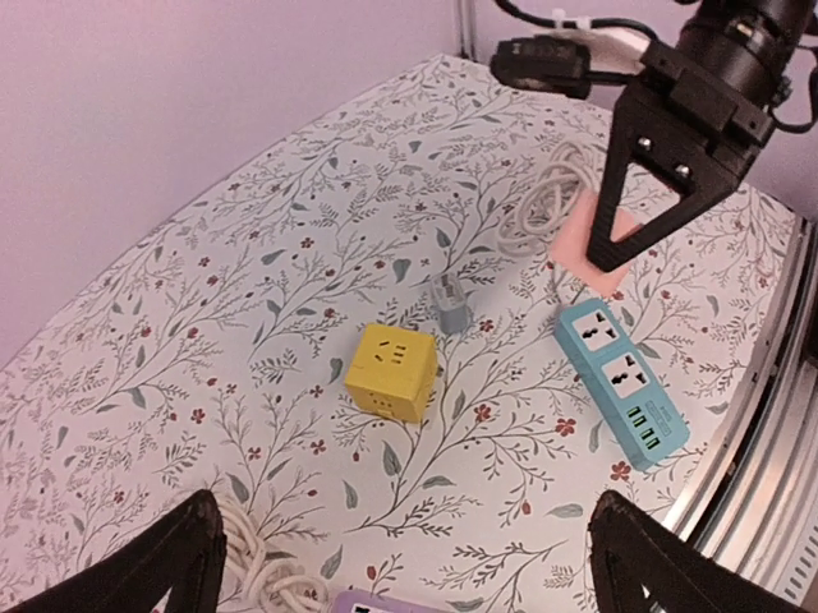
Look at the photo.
Input: Excluding the object nearer the right edge of the view, which one remains, the yellow cube at (390,377) or the teal power strip?
1) the yellow cube
2) the teal power strip
Output: 1
Input: Which would survive longer if the image were gradually cropped from the left: the teal power strip or the yellow cube at (390,377)?
1) the yellow cube
2) the teal power strip
Output: 2
